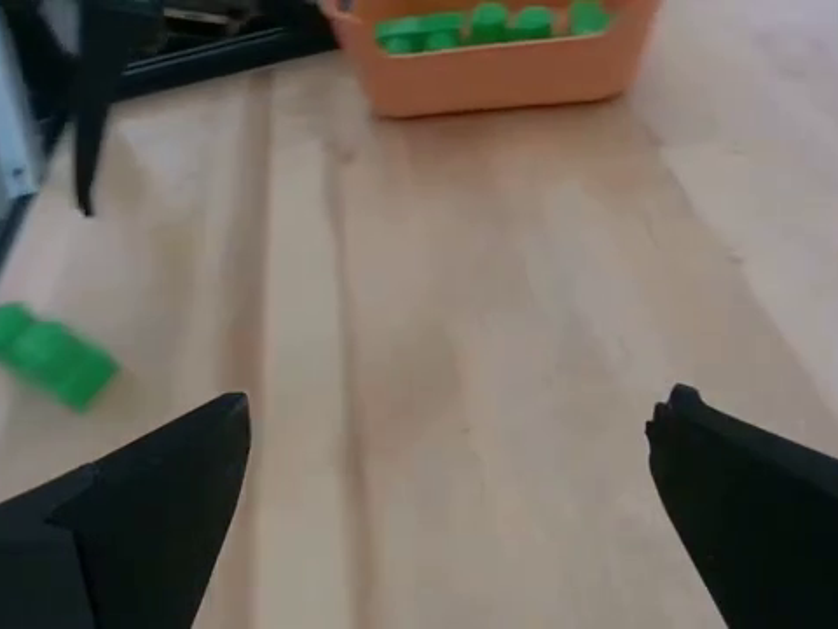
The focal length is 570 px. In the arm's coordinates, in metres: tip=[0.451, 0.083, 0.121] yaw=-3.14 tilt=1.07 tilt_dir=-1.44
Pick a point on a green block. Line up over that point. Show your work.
Green block: pixel (493, 28)
Going straight down, the gripper lands at: (499, 587)
Error right in the image ≈ 0.040 m
Error up in the image ≈ 0.336 m
Image right, in the arm's axes = (cos(yaw), sin(yaw)) = (cos(-3.14), sin(-3.14)) = (-1.000, -0.002)
Image up, in the arm's axes = (-sin(yaw), cos(yaw)) = (0.002, -1.000)
Move = error right · image right + error up · image up = 0.040 · (-1.000, -0.002) + 0.336 · (0.002, -1.000) = (-0.039, -0.336) m
New position = tip + move = (0.451, 0.083) + (-0.039, -0.336) = (0.412, -0.253) m
Distance to move = √((-0.039)² + (-0.336)²) = 0.338 m
Lined up before moving (within 0.02 m)? 0.338 ≥ 0.02, so no
